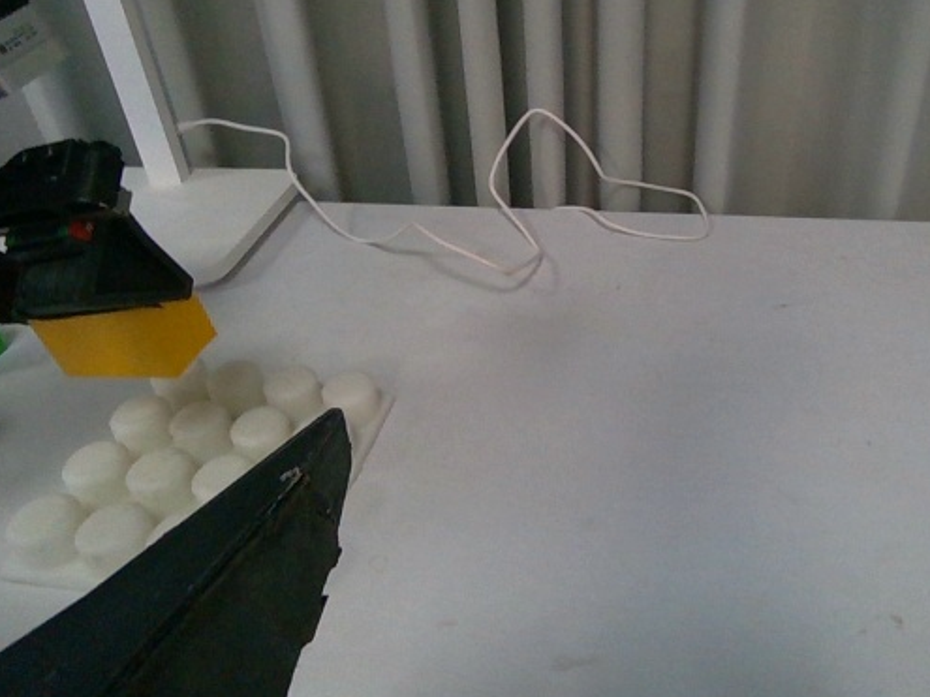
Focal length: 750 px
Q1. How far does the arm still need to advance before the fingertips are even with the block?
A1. Along where the gripper points, the separation between its tips and the block is 0.167 m.

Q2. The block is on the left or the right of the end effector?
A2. From the hand's current position, the block is to the left.

